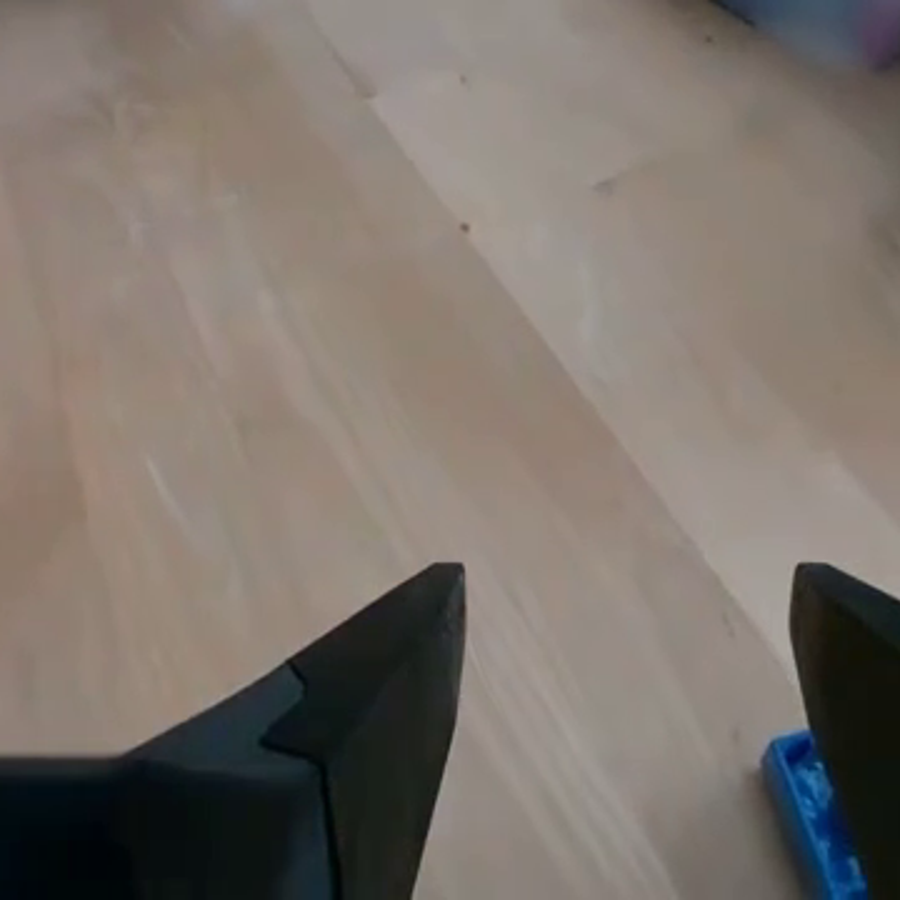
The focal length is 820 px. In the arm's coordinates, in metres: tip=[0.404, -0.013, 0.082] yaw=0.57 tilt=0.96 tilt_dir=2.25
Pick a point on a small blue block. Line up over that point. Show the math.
Small blue block: pixel (793, 766)
Going straight down, the gripper lands at: (661, 755)
Offset right in the picture ≈ 0.027 m
Offset up in the picture ≈ -0.006 m
Picture right, in the arm's axes = (cos(yaw), sin(yaw)) = (cos(0.57), sin(0.57)) = (0.842, 0.540)
Picture up, in the arm's axes = (-sin(yaw), cos(yaw)) = (-0.540, 0.842)
Move = offset right · picture right + offset up · picture up = 0.027 · (0.842, 0.540) + (-0.006) · (-0.540, 0.842) = (0.026, 0.010) m
Goal = tip + move = (0.404, -0.013) + (0.026, 0.010) = (0.430, -0.003) m
Distance to move = √(0.026² + 0.010²) = 0.028 m
Lined up to begin with (within 0.02 m)? 0.028 ≥ 0.02, so no
